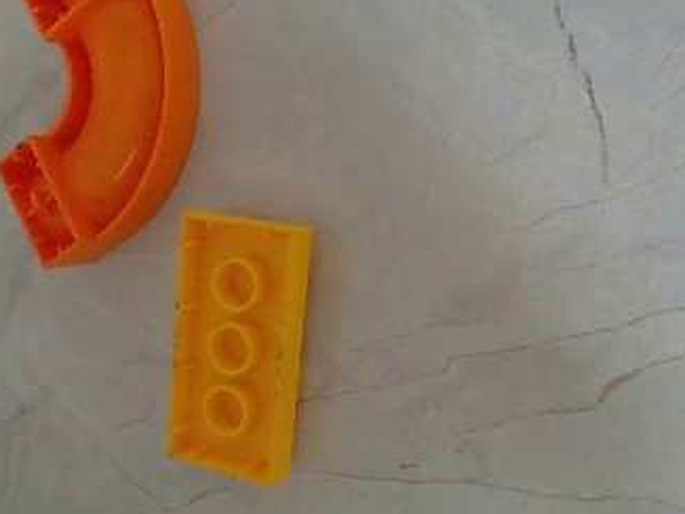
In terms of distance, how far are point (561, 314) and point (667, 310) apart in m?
0.022

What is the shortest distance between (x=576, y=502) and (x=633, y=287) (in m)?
0.050

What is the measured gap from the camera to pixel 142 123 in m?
0.208

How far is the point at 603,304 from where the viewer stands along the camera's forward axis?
176 mm

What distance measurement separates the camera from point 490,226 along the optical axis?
0.185 m

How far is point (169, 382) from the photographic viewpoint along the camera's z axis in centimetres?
22.6

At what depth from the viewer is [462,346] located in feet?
0.622

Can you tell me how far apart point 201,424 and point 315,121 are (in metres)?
0.082

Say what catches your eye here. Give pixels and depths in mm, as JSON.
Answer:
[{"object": "yellow plate", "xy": [241, 346], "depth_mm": 206}]

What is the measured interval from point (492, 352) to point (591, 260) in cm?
3.0

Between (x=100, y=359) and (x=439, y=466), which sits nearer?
(x=439, y=466)

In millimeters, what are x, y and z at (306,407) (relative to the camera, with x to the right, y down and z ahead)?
(-9, 38, 208)

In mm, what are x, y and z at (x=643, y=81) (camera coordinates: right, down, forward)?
(61, -35, 169)

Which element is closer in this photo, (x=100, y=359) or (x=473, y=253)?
(x=473, y=253)

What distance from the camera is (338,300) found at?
0.202m

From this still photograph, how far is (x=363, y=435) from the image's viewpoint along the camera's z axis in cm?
20.2

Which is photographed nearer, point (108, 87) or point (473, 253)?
point (473, 253)

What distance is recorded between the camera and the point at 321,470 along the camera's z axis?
20.8cm
